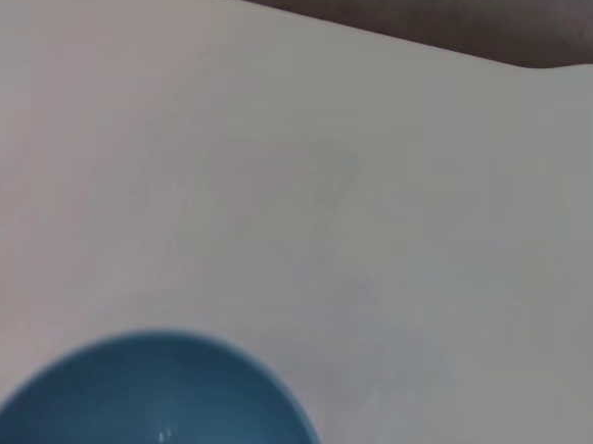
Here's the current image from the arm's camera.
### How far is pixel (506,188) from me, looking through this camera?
37.8 centimetres

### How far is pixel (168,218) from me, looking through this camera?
37.6 centimetres

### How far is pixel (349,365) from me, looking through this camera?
32.2 centimetres

